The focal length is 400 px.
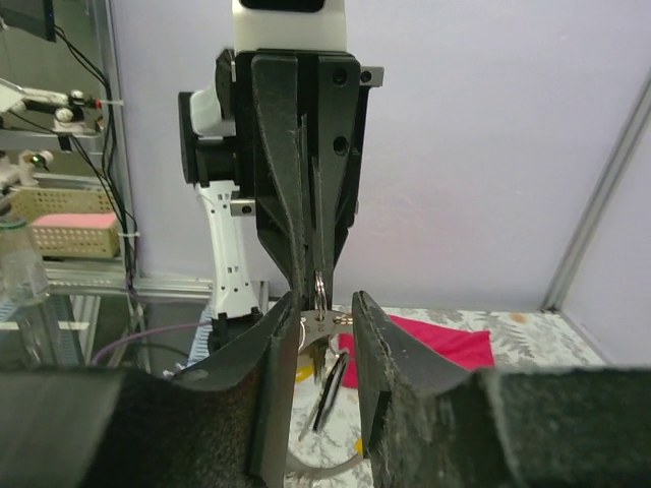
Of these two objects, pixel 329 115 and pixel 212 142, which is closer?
pixel 329 115

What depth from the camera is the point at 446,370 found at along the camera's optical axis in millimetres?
75

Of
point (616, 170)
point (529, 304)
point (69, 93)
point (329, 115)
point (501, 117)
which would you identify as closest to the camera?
point (329, 115)

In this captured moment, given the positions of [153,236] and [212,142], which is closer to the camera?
[212,142]

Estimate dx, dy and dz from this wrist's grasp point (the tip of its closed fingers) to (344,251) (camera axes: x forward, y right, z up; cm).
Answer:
(75.7, 3.5, 1.2)

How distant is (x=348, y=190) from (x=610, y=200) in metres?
0.889

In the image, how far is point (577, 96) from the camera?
2.574 ft

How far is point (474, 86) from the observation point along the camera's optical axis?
757 millimetres

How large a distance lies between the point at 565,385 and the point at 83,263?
1.040 m

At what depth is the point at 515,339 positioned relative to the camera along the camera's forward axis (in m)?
0.857

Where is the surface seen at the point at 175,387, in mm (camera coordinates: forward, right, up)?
(39, -15, -14)

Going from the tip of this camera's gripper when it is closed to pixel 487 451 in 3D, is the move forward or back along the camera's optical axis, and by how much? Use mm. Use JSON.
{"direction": "back", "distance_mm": 117}

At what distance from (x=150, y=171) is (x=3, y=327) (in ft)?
1.232

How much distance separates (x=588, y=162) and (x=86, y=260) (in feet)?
3.744

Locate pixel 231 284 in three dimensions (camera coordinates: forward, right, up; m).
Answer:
(0.552, -0.135, -0.049)

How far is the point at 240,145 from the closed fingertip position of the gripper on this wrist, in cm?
11.4

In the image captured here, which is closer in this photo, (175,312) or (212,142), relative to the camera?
(212,142)

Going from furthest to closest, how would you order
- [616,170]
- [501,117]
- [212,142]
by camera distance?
[616,170], [501,117], [212,142]

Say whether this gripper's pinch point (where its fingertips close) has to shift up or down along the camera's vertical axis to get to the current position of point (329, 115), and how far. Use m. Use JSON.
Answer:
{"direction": "up", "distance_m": 0.083}

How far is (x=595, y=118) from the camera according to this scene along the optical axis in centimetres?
81.0

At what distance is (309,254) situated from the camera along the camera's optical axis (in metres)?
0.185

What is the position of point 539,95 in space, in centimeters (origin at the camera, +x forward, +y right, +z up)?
(77.6, 41.4, 30.2)

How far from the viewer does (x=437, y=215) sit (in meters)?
0.881

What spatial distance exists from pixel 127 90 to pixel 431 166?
0.594m

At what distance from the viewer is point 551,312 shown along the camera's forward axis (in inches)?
38.73

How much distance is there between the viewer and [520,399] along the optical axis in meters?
0.032

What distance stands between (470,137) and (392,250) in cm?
29.1
